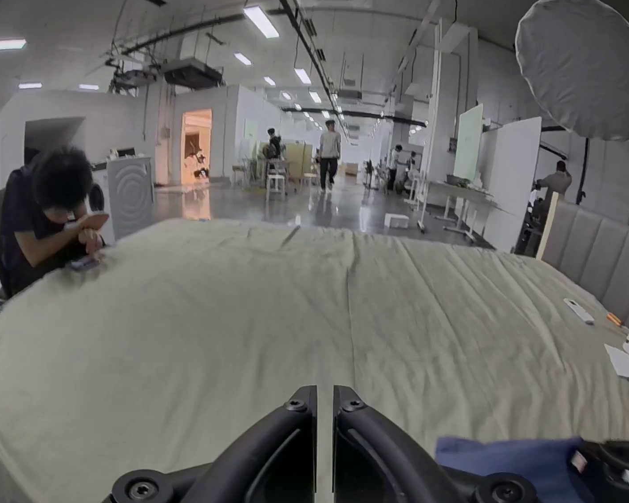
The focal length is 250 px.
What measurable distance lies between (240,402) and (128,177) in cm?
255.2

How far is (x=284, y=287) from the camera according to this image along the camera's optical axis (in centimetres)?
56.2

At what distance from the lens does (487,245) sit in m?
2.950

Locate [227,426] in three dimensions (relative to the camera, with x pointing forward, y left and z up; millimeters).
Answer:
(234, 104, -198)

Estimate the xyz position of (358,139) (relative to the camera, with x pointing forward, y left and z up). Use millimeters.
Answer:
(6787, -1221, 3241)

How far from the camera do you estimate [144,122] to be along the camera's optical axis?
556.6 cm

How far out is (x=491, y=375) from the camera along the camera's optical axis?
1.042 ft

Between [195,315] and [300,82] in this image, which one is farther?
[300,82]

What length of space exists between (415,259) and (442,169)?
212.66 inches

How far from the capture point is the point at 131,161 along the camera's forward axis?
1.948 meters

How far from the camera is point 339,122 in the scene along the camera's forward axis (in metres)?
6.694

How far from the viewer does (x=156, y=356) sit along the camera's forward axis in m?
0.319

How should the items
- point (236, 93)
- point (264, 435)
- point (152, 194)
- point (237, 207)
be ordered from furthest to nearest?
point (236, 93) > point (237, 207) > point (152, 194) > point (264, 435)

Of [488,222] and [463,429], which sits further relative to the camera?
[488,222]

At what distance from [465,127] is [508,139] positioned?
4.233 ft

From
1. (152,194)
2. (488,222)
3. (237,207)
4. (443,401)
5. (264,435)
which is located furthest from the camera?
(237,207)

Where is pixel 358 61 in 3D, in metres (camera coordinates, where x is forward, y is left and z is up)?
(6.214, -1.213, 5.753)

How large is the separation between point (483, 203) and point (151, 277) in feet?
12.672

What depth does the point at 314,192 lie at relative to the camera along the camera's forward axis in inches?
228.44

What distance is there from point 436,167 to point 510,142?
2750mm

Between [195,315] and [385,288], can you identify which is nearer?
[195,315]

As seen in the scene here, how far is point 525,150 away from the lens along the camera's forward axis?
6.913 ft

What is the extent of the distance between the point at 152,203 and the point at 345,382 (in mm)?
2784
